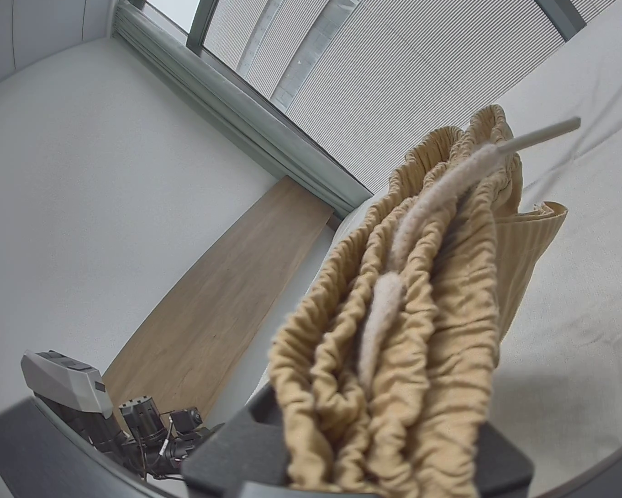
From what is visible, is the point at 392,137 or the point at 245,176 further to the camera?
the point at 245,176

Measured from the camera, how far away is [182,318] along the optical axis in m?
0.926

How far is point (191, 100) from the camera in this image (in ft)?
4.427

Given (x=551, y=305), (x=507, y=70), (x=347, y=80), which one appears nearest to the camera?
(x=551, y=305)

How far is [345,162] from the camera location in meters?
1.371

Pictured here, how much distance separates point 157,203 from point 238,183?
47.1cm

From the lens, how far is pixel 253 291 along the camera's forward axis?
43.13 inches

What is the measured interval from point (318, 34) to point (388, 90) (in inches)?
18.66

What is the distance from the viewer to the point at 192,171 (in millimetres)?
1253

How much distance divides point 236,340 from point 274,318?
19.8 centimetres

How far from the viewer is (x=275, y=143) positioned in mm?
1305

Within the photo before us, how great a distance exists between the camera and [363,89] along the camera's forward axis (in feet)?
3.339

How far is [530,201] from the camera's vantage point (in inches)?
11.50

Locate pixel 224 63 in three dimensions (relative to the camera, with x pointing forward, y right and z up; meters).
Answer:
(1.285, -0.644, 1.203)

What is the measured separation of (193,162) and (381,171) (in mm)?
1102

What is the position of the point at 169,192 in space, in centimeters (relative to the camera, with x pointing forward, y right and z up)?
(113.9, -74.0, 26.5)

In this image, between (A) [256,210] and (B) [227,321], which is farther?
(A) [256,210]

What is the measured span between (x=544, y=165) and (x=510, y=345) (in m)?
0.347

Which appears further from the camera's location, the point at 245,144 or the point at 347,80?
the point at 245,144

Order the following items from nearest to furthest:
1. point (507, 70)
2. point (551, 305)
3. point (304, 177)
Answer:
point (551, 305) < point (507, 70) < point (304, 177)

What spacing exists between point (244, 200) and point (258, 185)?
0.159 metres

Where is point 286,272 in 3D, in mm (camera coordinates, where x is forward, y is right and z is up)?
(1203, -125, -117)

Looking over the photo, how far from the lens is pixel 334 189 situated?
1.382 metres
